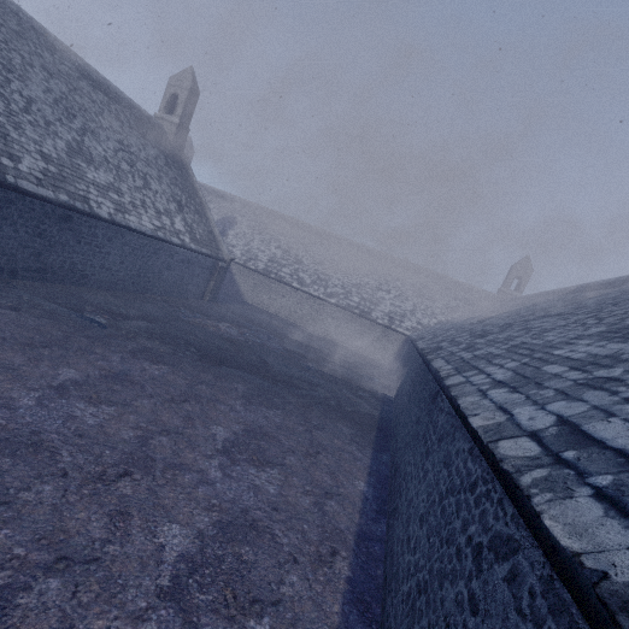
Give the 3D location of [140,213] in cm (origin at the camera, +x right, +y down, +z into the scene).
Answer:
(-789, -449, 1717)

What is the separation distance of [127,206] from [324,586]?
53.5 feet

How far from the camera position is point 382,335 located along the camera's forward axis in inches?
1247

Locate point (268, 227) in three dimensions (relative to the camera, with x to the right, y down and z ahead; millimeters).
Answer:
(-4746, -8538, 38555)

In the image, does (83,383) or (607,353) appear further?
(83,383)

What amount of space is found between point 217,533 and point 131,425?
276cm

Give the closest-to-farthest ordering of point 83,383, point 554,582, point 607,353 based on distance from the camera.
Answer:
point 554,582
point 607,353
point 83,383

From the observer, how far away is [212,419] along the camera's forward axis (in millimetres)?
8282

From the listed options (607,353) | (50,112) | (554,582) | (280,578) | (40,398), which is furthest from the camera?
(50,112)

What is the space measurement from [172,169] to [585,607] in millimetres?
25387

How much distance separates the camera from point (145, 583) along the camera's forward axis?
3801mm

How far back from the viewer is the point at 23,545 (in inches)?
142

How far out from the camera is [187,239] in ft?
68.2

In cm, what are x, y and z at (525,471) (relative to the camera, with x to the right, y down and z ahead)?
(148, 112, 277)

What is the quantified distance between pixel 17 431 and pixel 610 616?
6.60 m

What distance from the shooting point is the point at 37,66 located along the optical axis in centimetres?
1471

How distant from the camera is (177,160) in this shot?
957 inches

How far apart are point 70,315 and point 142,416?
589 centimetres

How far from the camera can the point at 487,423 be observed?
4.05 metres

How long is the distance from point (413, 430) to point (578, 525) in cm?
717

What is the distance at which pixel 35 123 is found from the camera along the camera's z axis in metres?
13.0

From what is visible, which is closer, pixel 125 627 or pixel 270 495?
pixel 125 627

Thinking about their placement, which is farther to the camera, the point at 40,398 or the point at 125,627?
the point at 40,398
